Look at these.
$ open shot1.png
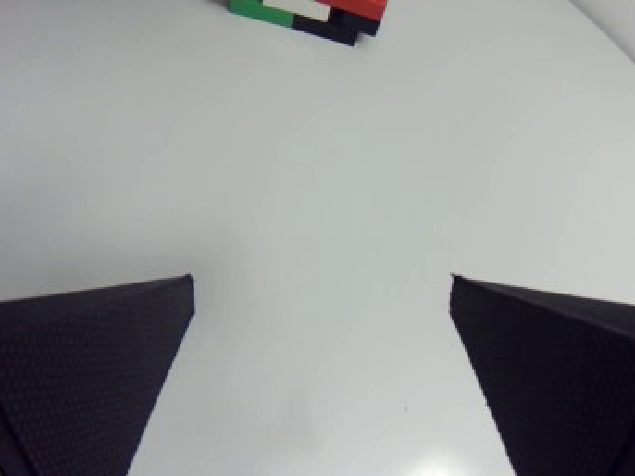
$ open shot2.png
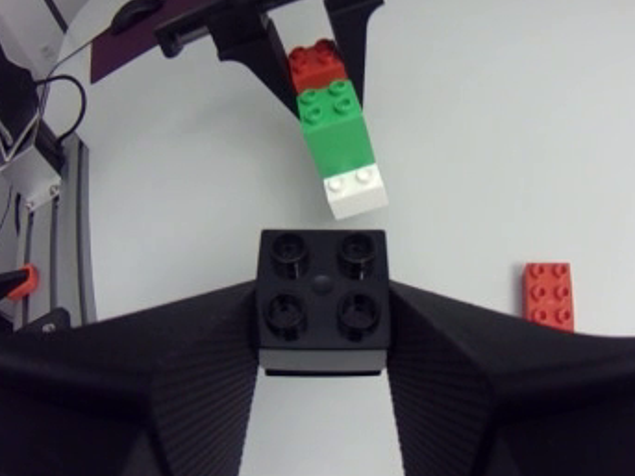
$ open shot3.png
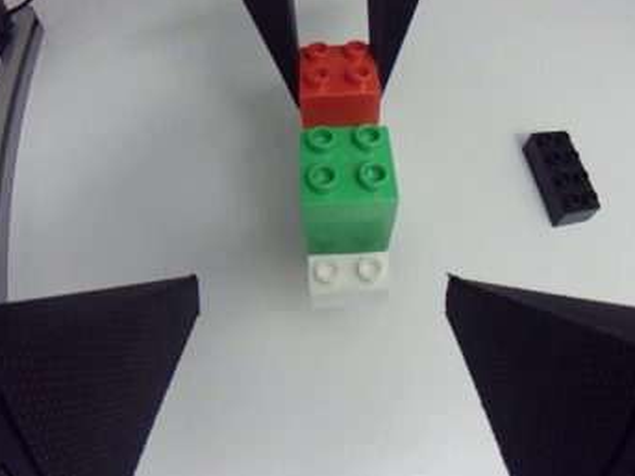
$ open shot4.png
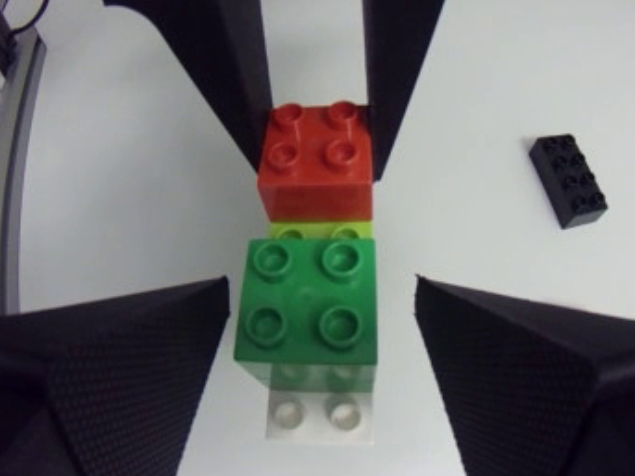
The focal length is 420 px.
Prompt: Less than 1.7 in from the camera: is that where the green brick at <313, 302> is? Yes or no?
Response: No.

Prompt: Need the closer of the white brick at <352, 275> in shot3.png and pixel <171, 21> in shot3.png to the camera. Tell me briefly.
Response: The white brick at <352, 275> in shot3.png is the nearer one.

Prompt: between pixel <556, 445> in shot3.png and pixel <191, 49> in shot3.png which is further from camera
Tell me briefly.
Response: The more distant is pixel <191, 49> in shot3.png.

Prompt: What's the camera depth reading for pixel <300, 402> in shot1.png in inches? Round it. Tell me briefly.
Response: Maybe 9 in.

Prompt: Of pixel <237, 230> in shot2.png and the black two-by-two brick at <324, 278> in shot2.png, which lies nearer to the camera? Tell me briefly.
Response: That's the black two-by-two brick at <324, 278> in shot2.png.

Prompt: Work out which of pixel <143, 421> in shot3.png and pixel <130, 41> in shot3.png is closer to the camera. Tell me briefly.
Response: That would be pixel <143, 421> in shot3.png.

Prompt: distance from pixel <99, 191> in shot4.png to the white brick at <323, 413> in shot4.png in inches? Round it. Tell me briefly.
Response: Around 9 in.

